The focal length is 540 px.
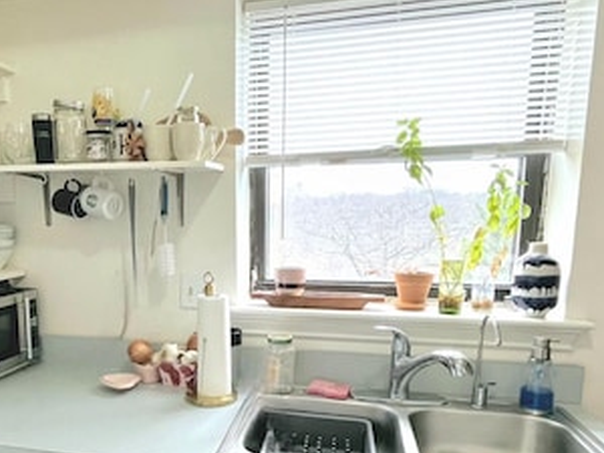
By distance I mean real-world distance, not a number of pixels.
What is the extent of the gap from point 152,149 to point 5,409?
0.84 m

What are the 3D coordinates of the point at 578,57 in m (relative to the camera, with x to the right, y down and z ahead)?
(0.74, -0.45, 1.80)

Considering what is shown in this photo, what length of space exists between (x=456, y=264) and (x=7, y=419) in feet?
4.50

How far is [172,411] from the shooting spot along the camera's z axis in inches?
55.0

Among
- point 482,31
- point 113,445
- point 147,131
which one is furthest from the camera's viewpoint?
point 482,31

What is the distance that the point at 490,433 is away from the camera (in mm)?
1573

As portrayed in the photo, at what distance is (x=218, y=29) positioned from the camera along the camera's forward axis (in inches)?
70.3

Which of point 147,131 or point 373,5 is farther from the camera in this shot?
point 373,5

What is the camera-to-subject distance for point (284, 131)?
1.89 meters

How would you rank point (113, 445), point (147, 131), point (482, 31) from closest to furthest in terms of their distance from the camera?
point (113, 445)
point (147, 131)
point (482, 31)

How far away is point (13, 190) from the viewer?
1.79 meters

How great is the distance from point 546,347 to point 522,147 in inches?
23.1

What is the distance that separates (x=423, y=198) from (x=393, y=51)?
0.47 metres

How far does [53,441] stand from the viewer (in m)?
1.14

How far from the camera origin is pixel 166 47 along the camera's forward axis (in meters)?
1.79

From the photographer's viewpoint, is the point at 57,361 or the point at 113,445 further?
the point at 57,361

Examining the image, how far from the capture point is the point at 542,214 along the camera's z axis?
74.0 inches

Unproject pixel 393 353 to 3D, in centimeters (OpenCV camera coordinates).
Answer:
(25, 38, 161)

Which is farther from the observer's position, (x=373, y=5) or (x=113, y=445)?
(x=373, y=5)

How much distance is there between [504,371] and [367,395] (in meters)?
0.39

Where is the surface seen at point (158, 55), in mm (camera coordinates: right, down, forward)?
(-481, -546, 1791)

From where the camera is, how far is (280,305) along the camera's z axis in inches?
69.6

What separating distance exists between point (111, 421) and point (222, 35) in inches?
48.2
